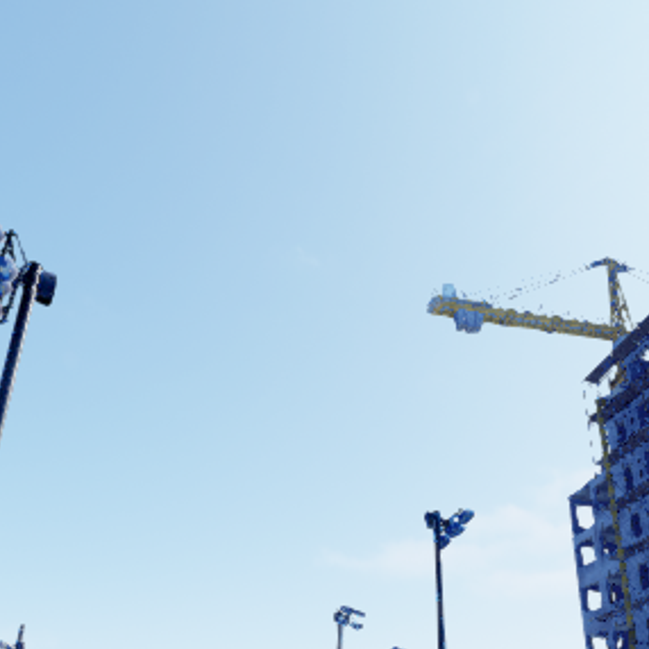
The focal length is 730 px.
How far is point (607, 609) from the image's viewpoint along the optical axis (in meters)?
54.7

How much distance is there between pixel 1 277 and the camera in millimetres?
15898

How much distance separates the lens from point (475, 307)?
7905cm

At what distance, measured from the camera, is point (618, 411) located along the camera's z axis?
58082 mm

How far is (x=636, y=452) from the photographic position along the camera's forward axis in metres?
54.8

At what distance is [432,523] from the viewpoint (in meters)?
30.0
